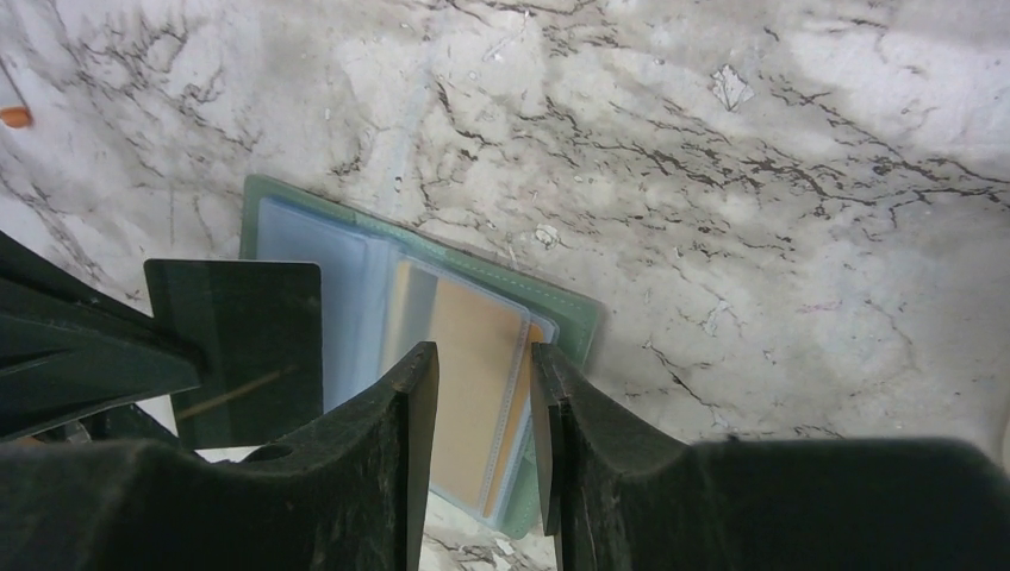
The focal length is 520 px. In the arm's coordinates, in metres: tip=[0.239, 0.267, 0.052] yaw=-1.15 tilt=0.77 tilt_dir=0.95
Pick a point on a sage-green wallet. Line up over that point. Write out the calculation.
Sage-green wallet: pixel (411, 292)
Where the gripper would land: (526, 324)
Gap right in the image ≈ -0.045 m
Gap up in the image ≈ 0.008 m
Image right, in the arm's axes = (cos(yaw), sin(yaw)) = (cos(-1.15), sin(-1.15)) = (0.408, -0.913)
Image up, in the arm's axes = (-sin(yaw), cos(yaw)) = (0.913, 0.408)
Move = gap right × image right + gap up × image up = -0.045 × (0.408, -0.913) + 0.008 × (0.913, 0.408) = (-0.011, 0.044) m
Goal = tip + move = (0.239, 0.267) + (-0.011, 0.044) = (0.228, 0.311) m
Distance to move = √((-0.011)² + 0.044²) = 0.045 m
Lined up before the move (within 0.02 m)? 0.045 ≥ 0.02, so no
